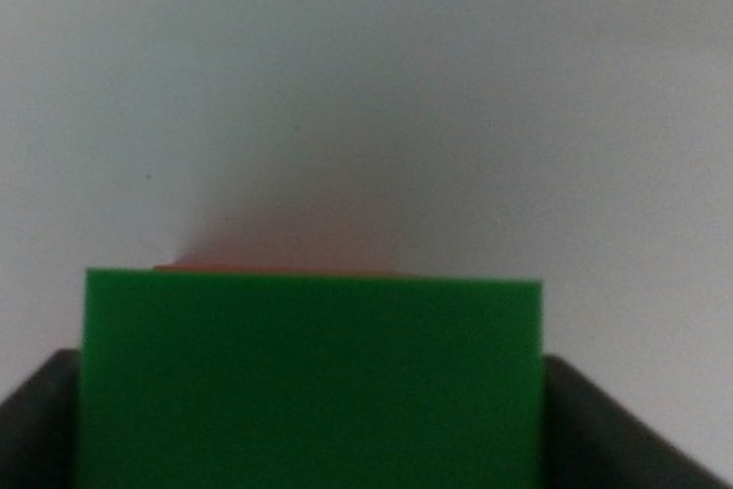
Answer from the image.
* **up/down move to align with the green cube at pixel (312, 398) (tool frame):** 16 mm up.
